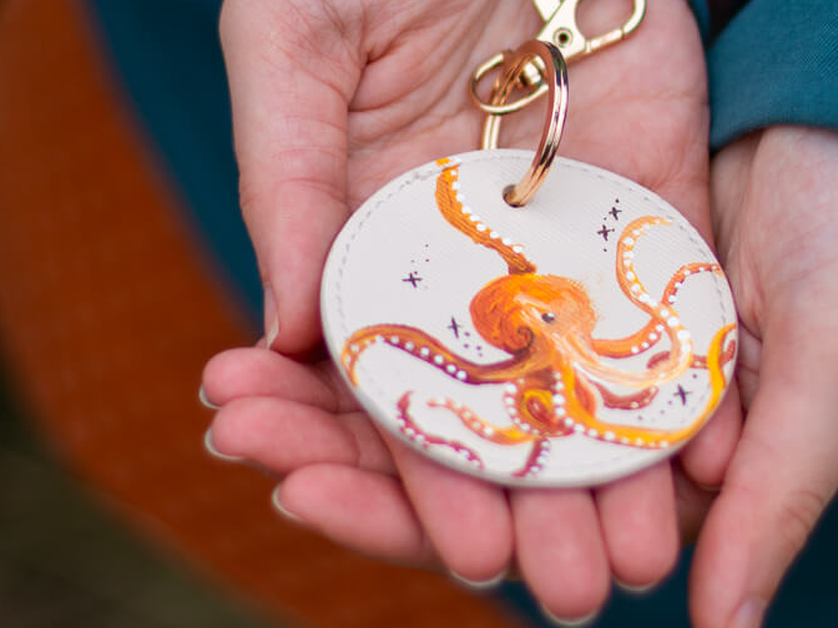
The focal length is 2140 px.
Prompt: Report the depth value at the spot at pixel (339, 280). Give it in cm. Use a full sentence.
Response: The spot at pixel (339, 280) appears at a camera distance of 37.6 cm.

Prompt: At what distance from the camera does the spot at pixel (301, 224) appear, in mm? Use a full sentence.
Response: From where the picture was taken, the spot at pixel (301, 224) is about 370 mm away.

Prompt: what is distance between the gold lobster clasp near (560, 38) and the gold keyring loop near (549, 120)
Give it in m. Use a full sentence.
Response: The Euclidean distance from the gold lobster clasp near (560, 38) to the gold keyring loop near (549, 120) measures 0.020 m.

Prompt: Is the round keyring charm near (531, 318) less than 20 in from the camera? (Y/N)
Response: Y

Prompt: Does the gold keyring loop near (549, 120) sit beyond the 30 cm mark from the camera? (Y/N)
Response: Y

